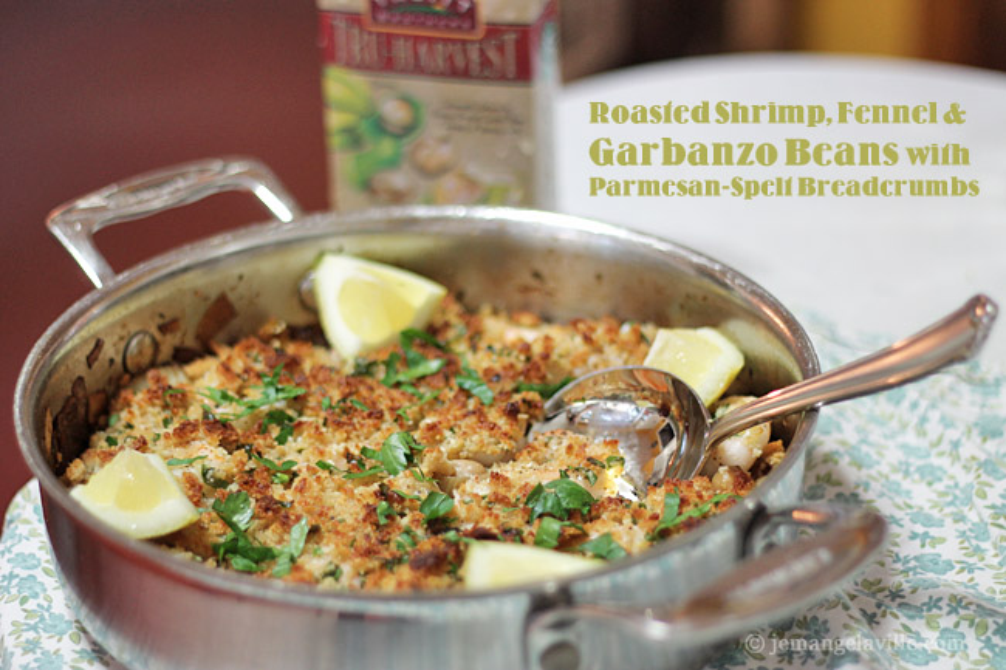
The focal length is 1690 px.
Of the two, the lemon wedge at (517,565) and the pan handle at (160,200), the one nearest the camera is the lemon wedge.
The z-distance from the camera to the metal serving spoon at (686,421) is 65 cm.
